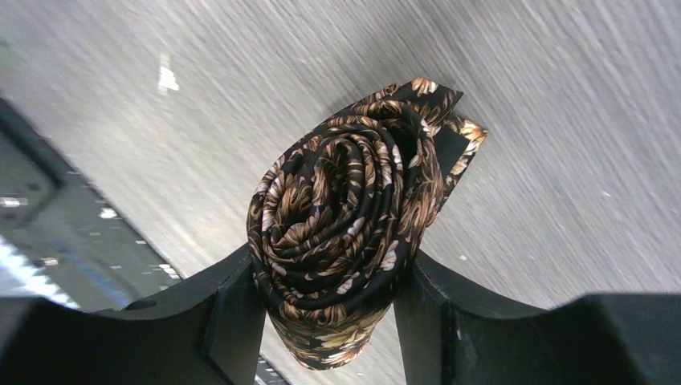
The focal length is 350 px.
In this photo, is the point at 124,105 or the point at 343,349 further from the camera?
the point at 124,105

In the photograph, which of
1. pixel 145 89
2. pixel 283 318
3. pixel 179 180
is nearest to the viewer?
pixel 283 318

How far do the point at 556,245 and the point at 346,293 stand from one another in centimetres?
14.8

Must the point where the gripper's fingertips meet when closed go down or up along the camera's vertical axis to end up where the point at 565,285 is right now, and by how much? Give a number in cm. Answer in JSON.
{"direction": "down", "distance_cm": 3.4}

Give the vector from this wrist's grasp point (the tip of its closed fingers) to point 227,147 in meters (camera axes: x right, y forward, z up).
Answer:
(-0.060, 0.053, 0.047)

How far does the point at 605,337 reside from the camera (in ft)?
0.110

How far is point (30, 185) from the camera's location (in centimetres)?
23.4

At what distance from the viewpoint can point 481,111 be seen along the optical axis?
169 millimetres

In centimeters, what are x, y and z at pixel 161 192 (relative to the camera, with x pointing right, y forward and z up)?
(-11.4, 22.4, 0.3)

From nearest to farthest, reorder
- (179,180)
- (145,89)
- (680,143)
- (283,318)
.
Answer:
(283,318)
(680,143)
(145,89)
(179,180)

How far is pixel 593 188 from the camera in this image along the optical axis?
174 mm

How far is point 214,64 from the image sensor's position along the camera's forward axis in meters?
0.184

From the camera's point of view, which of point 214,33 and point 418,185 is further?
point 214,33

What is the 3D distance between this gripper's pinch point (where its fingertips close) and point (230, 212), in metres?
0.096

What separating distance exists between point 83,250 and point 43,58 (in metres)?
0.134

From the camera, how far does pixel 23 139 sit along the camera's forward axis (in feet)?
0.733

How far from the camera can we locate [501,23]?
0.153 metres

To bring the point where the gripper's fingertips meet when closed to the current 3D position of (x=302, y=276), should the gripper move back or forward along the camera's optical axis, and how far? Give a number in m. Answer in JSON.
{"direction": "back", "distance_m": 0.046}

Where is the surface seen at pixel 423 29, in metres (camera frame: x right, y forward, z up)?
(0.040, 0.159, 0.077)

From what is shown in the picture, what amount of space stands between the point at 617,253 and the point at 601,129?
0.234 feet

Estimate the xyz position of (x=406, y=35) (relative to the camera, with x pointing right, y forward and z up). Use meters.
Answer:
(0.033, 0.162, 0.075)

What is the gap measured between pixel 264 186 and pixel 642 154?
17.7 centimetres

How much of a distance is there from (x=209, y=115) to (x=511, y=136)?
162 mm

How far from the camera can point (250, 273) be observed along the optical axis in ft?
0.339

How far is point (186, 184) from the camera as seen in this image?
0.715 feet

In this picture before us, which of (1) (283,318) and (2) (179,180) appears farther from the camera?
(2) (179,180)

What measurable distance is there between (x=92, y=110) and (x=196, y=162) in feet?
0.231
